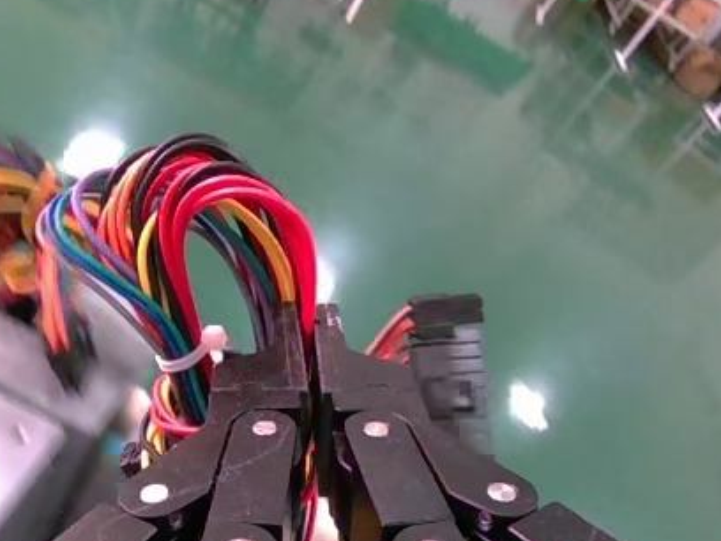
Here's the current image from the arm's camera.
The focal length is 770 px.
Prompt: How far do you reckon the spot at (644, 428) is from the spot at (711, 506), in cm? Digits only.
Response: 28.6

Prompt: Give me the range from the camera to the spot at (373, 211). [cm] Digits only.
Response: 270.8

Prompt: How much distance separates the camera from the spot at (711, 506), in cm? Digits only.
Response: 239.9

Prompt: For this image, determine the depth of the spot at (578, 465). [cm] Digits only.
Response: 223.3

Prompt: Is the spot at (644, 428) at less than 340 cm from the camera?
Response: Yes.

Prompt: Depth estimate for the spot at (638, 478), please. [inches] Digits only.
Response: 91.4

